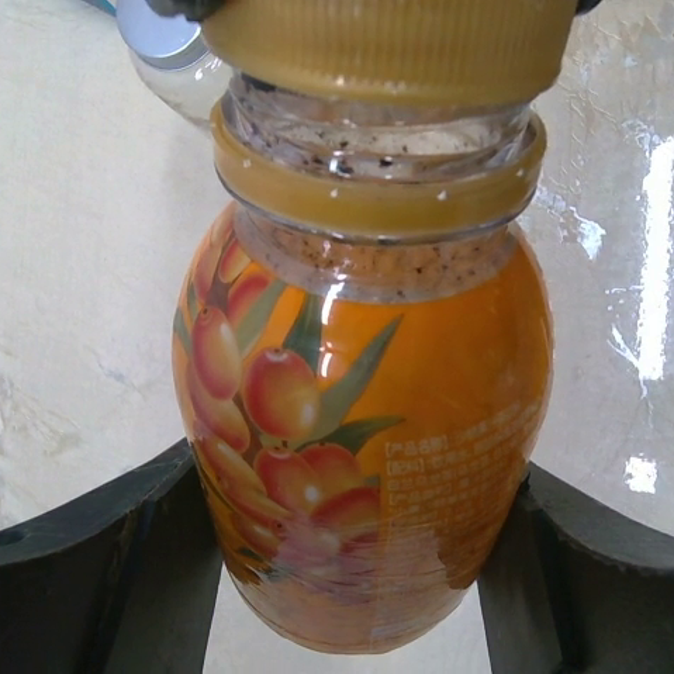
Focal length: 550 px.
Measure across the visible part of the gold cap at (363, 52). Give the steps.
True size ~ 3.6 cm
Opposite edges: (215, 52), (562, 52)
Size in the image = 562 - 215 = 347 px
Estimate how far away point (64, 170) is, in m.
0.42
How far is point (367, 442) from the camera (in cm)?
6.6
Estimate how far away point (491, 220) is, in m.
0.06
